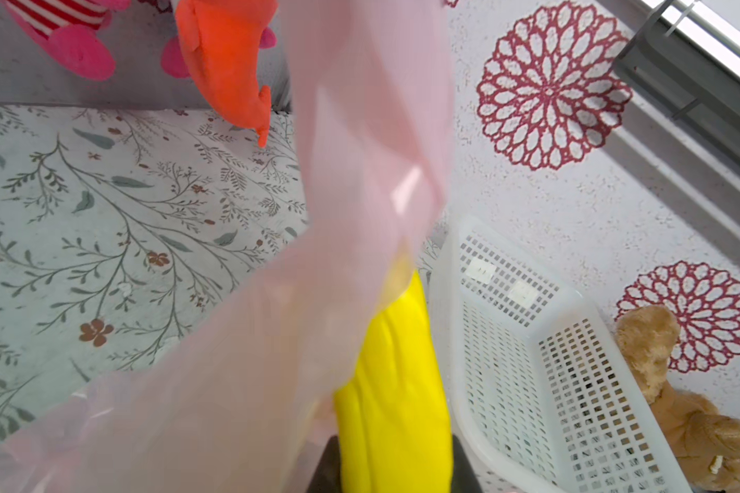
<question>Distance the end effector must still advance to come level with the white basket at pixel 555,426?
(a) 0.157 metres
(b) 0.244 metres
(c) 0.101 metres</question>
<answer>(b)</answer>
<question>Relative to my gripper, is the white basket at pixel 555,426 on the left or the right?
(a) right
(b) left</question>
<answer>(a)</answer>
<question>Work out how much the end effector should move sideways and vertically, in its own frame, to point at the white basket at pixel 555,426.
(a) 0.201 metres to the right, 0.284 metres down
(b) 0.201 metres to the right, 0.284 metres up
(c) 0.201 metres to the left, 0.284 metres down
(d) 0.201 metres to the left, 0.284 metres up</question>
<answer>(a)</answer>
